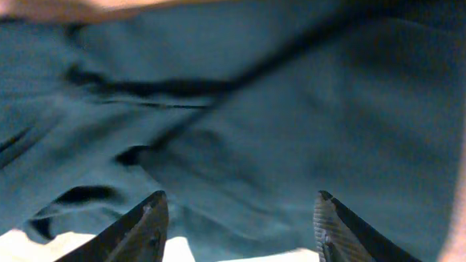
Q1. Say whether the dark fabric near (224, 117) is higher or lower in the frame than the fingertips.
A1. The dark fabric near (224, 117) is higher in the frame.

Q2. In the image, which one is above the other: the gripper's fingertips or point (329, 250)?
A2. In the image, the gripper's fingertips are above point (329, 250).

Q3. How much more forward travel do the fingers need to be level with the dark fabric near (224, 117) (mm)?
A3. About 94 millimetres, forward only.

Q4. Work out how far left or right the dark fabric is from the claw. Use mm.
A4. Roughly 12 millimetres left for the dark fabric.

